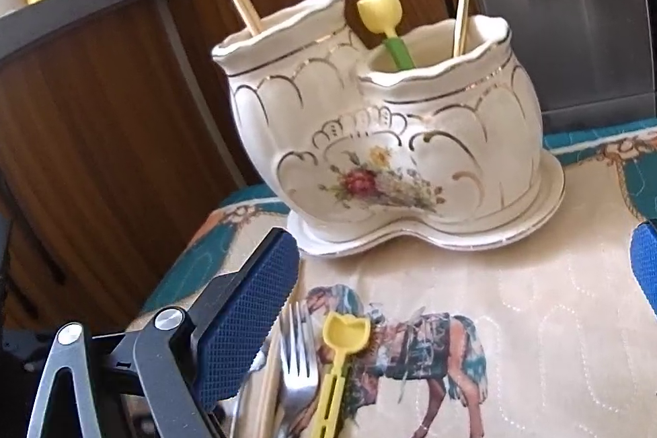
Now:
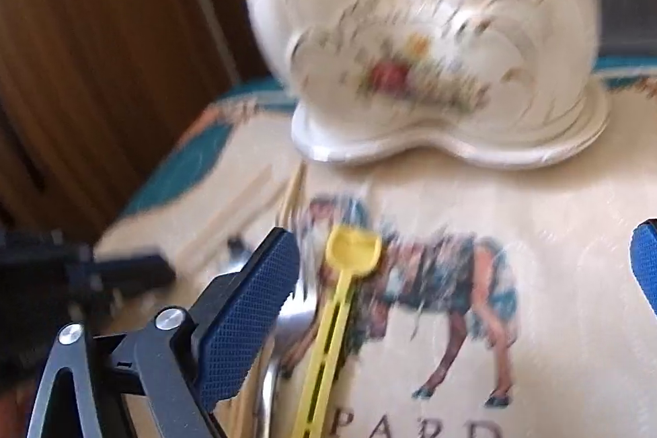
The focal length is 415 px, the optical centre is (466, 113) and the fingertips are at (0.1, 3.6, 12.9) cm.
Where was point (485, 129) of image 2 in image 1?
[449, 221]
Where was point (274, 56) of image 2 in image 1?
[263, 172]
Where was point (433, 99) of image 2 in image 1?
[401, 199]
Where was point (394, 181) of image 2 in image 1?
[379, 270]
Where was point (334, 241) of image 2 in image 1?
[330, 325]
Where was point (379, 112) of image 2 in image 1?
[358, 213]
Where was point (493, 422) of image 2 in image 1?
out of view
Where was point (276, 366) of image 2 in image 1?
[285, 432]
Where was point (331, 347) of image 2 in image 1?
[330, 413]
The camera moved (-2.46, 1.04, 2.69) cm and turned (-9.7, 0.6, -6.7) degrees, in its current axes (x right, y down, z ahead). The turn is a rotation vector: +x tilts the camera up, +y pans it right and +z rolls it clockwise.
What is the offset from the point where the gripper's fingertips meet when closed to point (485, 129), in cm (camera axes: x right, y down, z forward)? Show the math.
In image 1: (449, 221)
Lens distortion: small
Corrected for the turn = (449, 221) rotated by (9.7, -0.6, 6.7) degrees = (437, 146)
Shift in x = 437 - 485 = -48 px
Pixels from centre = 437 - 466 = -29 px
Depth = (focal length * move right - pixels from centre * move ahead) / shift = (415 * (-2.46) - (-29) * 2.69) / (-48) = (-1020.9 - (-78.01)) / (-48) = -942.89 / (-48) = 19.6 cm
Right of the camera = (x - centre x) * depth / focal length = (485 - 466) * 19.6 / 415 = 0.9 cm
Down from the camera = (y - centre y) * depth / focal length = (129 - 113) * 19.6 / 415 = 0.8 cm
From the fingertips = (right, down, depth) - fingertips = (0.9, 0.8, 19.6) - (0.1, 3.6, 12.9) = (0.8, -2.8, 6.7) cm
Would the fingertips close on that exact spot? no
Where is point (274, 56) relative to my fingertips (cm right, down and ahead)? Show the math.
In image 1: (263, 172)
Lens distortion: too large to triangulate
Depth ~ 18.7 cm
Right of the camera ~ -9.4 cm
Down from the camera ~ -2.8 cm
From the fingertips = (right, down, depth) - fingertips = (-9.4, -2.8, 18.7) - (0.1, 3.6, 12.9) = (-9.5, -6.4, 5.8) cm
Would the fingertips close on that exact spot? no
